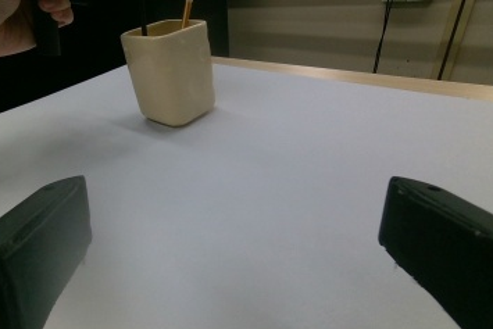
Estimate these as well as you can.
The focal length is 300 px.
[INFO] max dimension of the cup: 14 centimeters
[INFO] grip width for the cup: 10 centimeters
